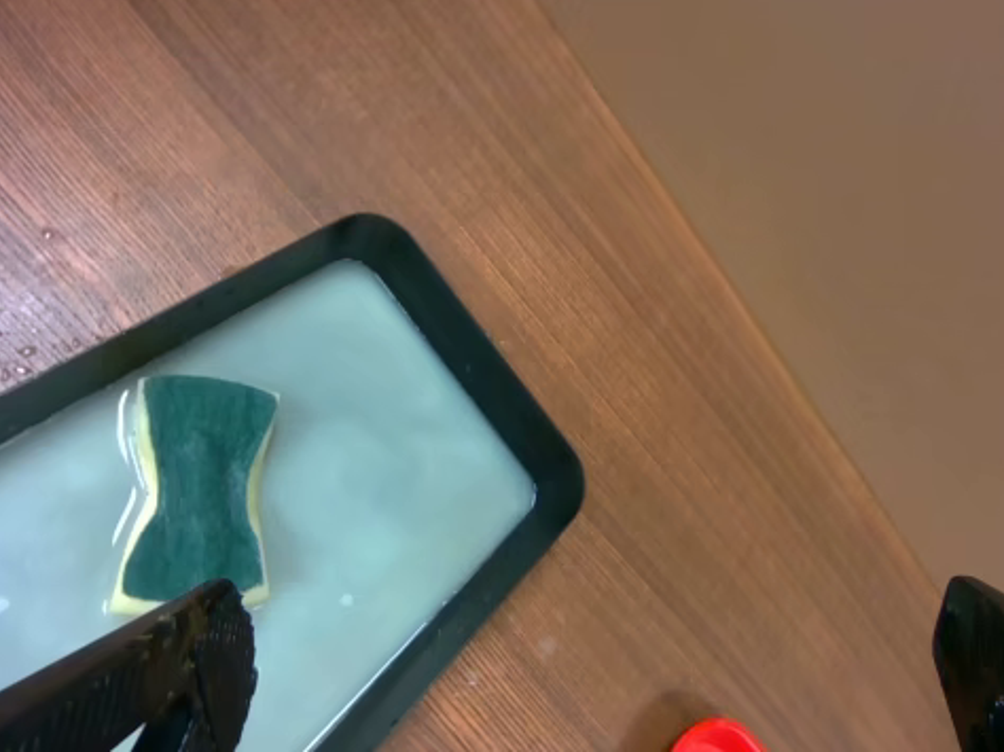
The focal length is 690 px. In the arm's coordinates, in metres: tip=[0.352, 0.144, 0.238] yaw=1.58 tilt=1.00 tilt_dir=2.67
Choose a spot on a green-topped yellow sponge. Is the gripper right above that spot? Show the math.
Green-topped yellow sponge: at (204, 416)
Spot straight below the gripper: (236, 636)
Error right in the image ~ -0.032 m
Error up in the image ~ 0.081 m
Image right, in the arm's axes = (cos(yaw), sin(yaw)) = (cos(1.58), sin(1.58)) = (-0.009, 1.000)
Image up, in the arm's axes = (-sin(yaw), cos(yaw)) = (-1.000, -0.009)
Move = error right * image right + error up * image up = -0.032 * (-0.009, 1.000) + 0.081 * (-1.000, -0.009) = (-0.081, -0.033) m
New position = tip + move = (0.352, 0.144) + (-0.081, -0.033) = (0.271, 0.111) m
Distance to move = sqrt((-0.081)**2 + (-0.033)**2) = 0.087 m
Lined up (within 0.02 m)? 0.087 >= 0.02, so no
